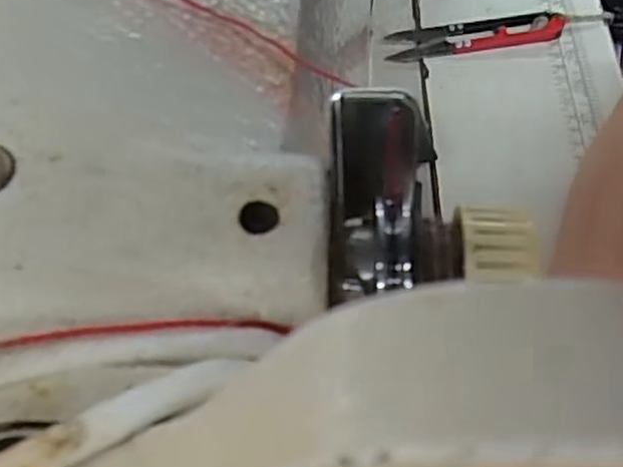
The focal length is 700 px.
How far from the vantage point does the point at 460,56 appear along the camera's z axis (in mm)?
408

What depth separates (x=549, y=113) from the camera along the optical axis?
38.6cm

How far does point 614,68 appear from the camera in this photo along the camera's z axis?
40.3 cm

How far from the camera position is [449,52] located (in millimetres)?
410

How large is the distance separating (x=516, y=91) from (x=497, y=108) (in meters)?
0.016

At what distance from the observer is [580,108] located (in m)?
0.386

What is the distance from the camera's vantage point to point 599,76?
40.1 cm

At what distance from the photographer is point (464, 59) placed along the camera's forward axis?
40.7 cm

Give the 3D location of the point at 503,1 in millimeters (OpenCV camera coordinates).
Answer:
(119, -140, 439)

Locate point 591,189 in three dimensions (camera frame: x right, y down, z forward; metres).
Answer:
(0.127, -0.019, 0.308)

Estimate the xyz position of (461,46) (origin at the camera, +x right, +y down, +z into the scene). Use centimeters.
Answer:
(8.8, -10.6, 41.1)

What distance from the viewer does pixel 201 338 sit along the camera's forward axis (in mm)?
63

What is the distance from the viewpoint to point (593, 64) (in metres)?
0.407
